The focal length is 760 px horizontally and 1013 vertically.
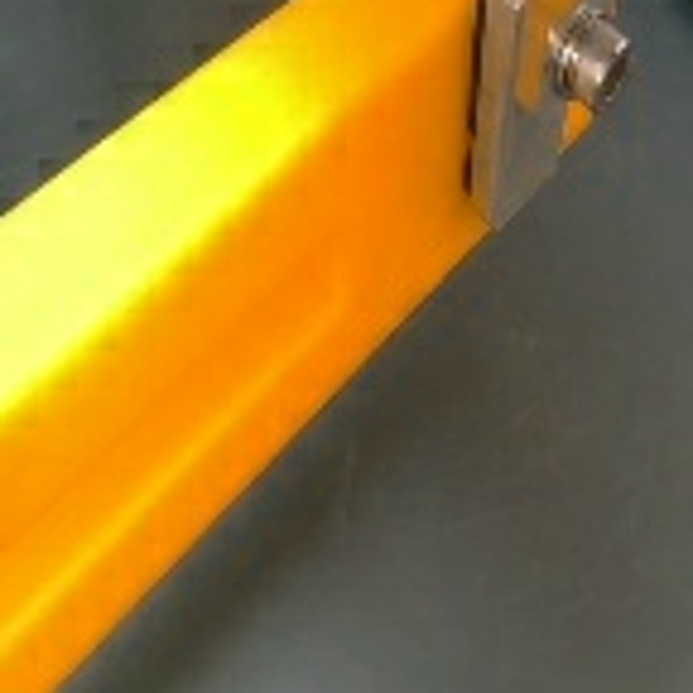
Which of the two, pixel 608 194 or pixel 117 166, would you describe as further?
pixel 608 194

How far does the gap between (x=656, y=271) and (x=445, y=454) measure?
7.7 centimetres

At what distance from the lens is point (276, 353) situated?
0.136 m

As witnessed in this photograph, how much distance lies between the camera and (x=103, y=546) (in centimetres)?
12.7

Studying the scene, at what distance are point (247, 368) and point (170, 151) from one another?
0.114 feet

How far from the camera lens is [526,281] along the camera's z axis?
0.692ft

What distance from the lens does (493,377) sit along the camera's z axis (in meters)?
0.198

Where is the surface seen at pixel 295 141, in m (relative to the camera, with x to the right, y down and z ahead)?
(-0.007, -0.023, 0.111)

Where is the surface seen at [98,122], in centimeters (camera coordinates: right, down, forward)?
(-7.0, -4.8, 21.8)

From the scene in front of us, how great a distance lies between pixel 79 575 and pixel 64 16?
5.24 inches

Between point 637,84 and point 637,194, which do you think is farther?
point 637,84

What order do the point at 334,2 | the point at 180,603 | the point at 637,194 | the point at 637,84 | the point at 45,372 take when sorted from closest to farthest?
the point at 45,372, the point at 334,2, the point at 180,603, the point at 637,194, the point at 637,84

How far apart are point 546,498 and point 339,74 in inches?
4.07

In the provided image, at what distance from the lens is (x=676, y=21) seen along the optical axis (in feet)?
0.843

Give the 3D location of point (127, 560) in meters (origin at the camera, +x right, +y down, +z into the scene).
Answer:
(-0.037, 0.027, 0.133)

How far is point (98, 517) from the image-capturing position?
12.6 centimetres

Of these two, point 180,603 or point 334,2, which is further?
point 180,603

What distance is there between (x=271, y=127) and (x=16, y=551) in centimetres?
6.3

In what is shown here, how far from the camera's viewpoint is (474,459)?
0.189 meters

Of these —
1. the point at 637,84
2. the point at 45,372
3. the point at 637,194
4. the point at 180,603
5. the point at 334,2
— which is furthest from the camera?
the point at 637,84

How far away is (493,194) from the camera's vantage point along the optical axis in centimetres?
14.1

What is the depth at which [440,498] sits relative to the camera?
0.185 meters
